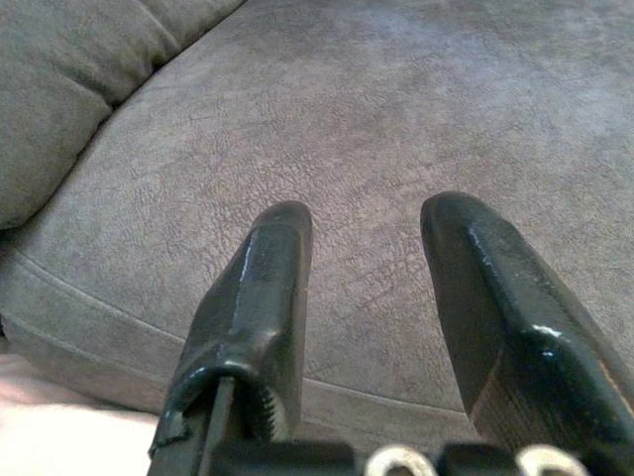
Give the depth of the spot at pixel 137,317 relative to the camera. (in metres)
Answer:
Approximately 0.223 m.
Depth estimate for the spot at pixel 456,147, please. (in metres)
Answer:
Maybe 0.237 m.
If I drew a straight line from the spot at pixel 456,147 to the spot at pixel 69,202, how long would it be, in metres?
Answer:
0.233 m or so.
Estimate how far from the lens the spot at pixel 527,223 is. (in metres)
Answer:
Approximately 0.213 m.
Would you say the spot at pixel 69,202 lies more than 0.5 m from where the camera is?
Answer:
no
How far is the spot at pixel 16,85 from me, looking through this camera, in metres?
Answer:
0.218 m or so.
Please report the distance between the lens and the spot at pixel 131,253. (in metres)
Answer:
Looks like 0.224 m.
